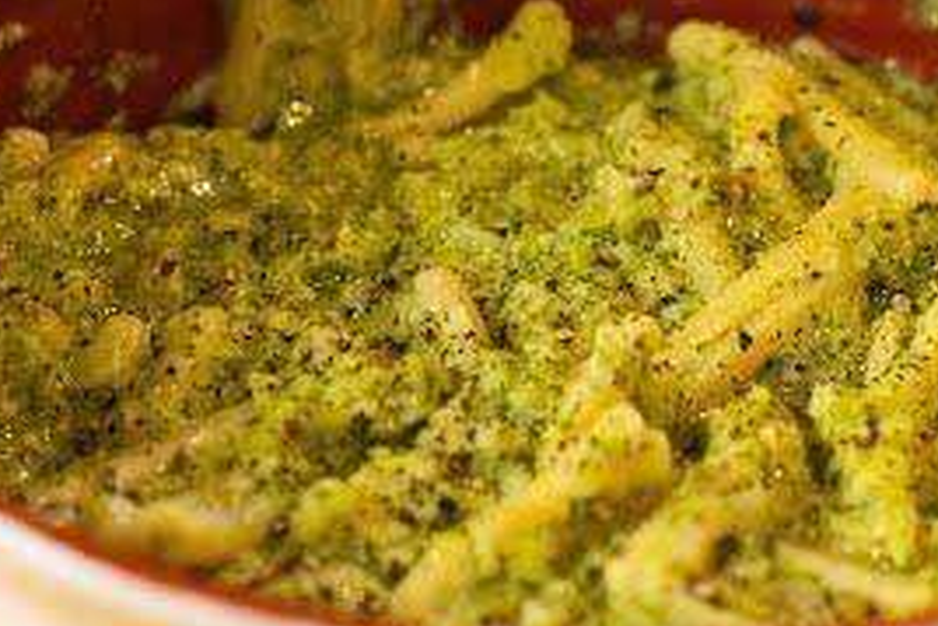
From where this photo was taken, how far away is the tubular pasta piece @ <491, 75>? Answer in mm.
636 mm
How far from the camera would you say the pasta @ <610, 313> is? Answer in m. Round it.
0.59 m
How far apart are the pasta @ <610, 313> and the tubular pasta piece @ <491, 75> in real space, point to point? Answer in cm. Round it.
6 cm
